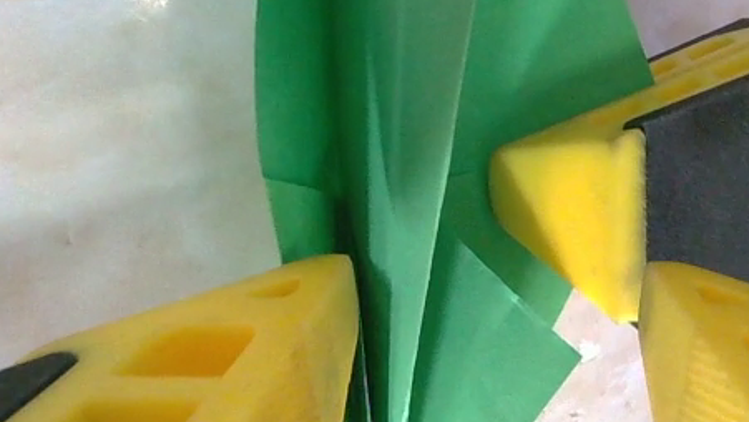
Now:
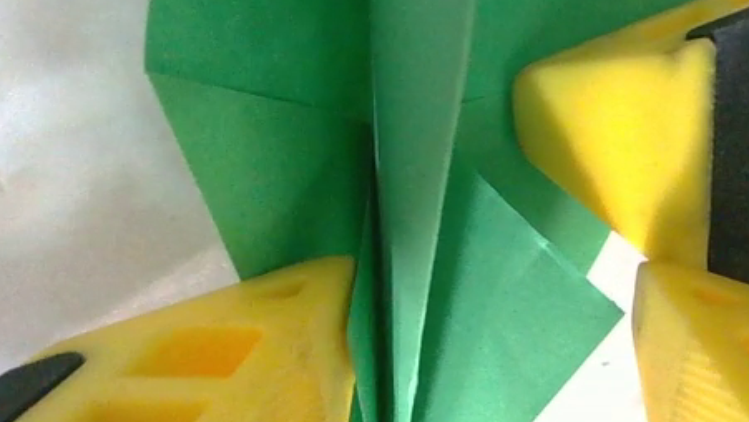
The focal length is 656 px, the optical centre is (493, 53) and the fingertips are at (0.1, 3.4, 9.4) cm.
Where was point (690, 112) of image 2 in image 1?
[627, 187]
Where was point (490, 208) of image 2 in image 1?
[470, 269]
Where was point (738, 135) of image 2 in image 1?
[665, 205]
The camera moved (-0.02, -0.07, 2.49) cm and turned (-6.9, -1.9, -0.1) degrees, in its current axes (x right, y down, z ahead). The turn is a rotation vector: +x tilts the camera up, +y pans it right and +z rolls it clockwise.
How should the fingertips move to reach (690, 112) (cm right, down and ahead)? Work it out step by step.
Match in image 1: (627, 187)
Lens distortion: small
Without the rotation = (627, 187) rotated by (6.9, 1.9, 0.1) degrees = (647, 107)
Disparity in x = 647 − 690 = -43 px
Pixels from centre = 647 − 493 = 154 px
Depth = (focal length × move right − pixels from centre × move ahead) / disparity = (656 × (-0.02) − 154 × 2.49) / (-43) = (-13.12 − 383.46) / (-43) = -396.58 / (-43) = 9.2 cm
Right of the camera = (x − centre x) × depth / focal length = (690 − 493) × 9.2 / 656 = 2.8 cm
Down from the camera = (y − centre y) × depth / focal length = (112 − 53) × 9.2 / 656 = 0.8 cm
From the fingertips = (right, down, depth) − fingertips = (2.8, 0.8, 9.2) − (0.1, 3.4, 9.4) = (2.7, -2.6, -0.2) cm
Between the fingers? no
